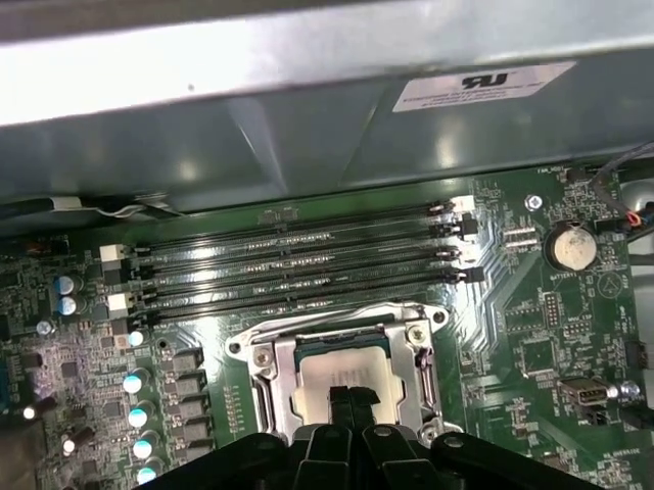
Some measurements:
From this vantage point, how far off is the grey cover @ [423, 356]? Answer: 7.1 in
Depth estimate for the coin battery @ [570, 246], please. Answer: 7.2 in
From where the camera stands, is the surface at [74, 156] or the surface at [127, 434] closer? Answer: the surface at [74, 156]
Along the viewing direction, how far away is the surface at [228, 423]? Answer: 7.2 in
Depth estimate for the surface at [274, 454], please. Answer: 4.0 in
From this vantage point, how far off is the surface at [408, 229]? Answer: 7.2 in
Is the surface at [411, 284] more distant from the camera than 4 in? Yes or no? Answer: yes
